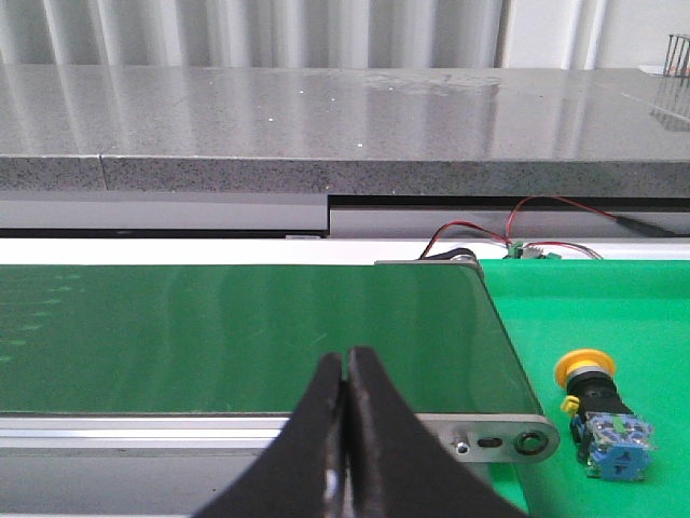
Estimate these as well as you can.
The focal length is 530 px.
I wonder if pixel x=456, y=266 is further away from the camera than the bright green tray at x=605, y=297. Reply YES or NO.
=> NO.
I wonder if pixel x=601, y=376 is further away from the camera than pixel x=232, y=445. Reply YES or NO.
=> YES.
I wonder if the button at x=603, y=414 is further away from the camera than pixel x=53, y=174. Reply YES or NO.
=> NO.
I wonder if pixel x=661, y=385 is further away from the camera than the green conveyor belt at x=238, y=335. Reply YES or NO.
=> YES.
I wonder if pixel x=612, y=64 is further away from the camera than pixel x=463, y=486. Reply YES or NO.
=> YES.
